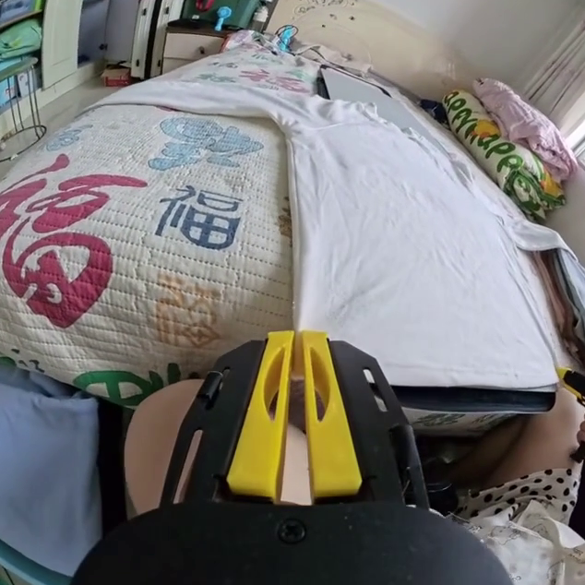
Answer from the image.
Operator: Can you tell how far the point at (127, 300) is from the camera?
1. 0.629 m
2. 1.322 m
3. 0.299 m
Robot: 3
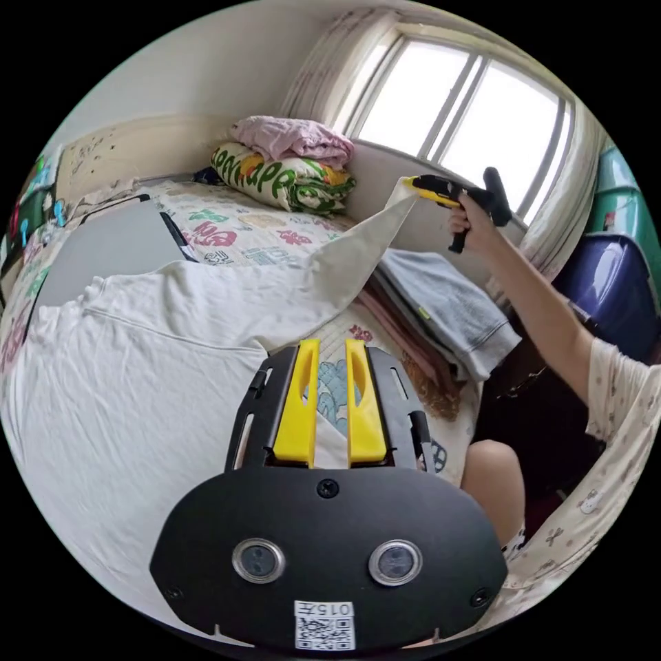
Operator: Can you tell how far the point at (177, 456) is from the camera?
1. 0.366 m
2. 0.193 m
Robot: 2
